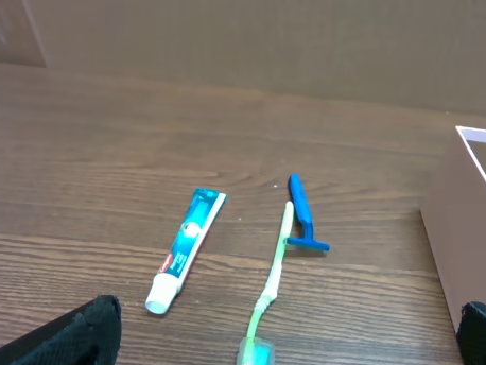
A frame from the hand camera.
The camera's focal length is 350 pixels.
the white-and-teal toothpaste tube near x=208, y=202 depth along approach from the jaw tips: 23 centimeters.
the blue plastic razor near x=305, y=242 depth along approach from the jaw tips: 19 centimeters.
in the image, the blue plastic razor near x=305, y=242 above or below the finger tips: Above.
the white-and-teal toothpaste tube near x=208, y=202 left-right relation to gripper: Left.
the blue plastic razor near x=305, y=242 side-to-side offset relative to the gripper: Right 1 centimeter.
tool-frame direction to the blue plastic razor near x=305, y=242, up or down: Move down.
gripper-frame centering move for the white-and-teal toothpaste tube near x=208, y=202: Go 8 centimeters left and 9 centimeters down.
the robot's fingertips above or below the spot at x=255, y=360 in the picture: Above.
